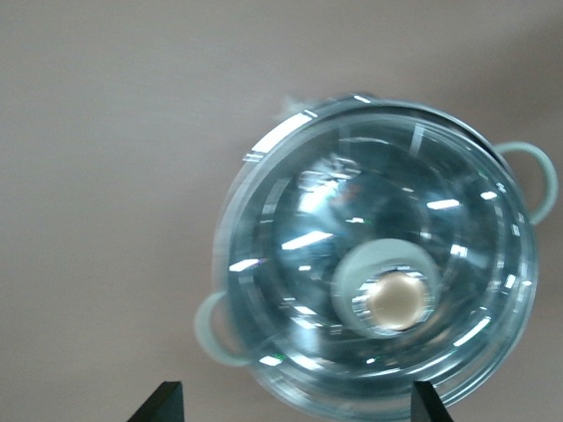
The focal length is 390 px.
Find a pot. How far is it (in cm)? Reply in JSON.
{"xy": [379, 289], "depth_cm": 25.1}
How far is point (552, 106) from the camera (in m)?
0.41
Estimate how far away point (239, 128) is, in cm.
39.6
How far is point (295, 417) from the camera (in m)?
0.48
